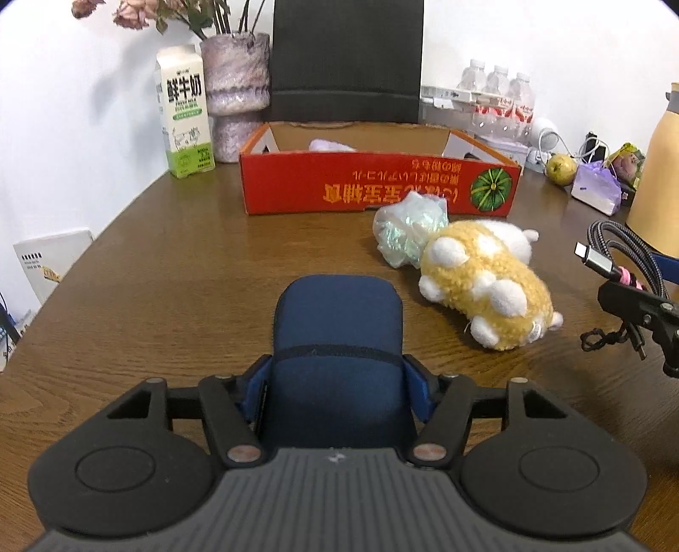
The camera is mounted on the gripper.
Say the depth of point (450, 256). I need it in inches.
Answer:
7.5
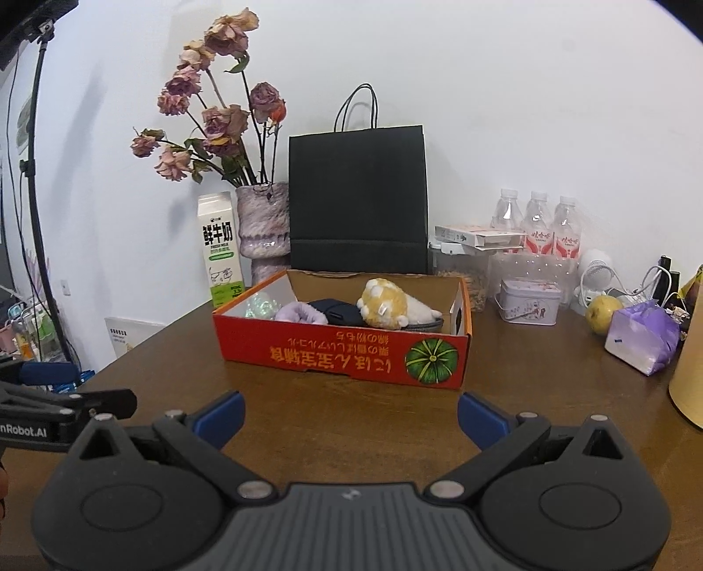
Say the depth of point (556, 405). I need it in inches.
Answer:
12.2
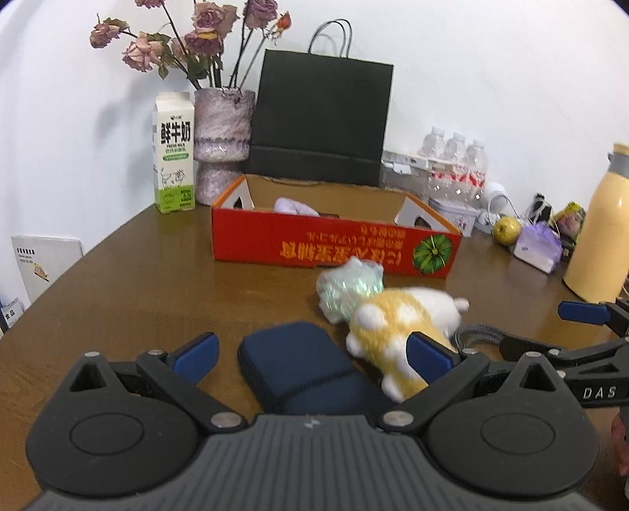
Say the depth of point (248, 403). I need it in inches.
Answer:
7.2
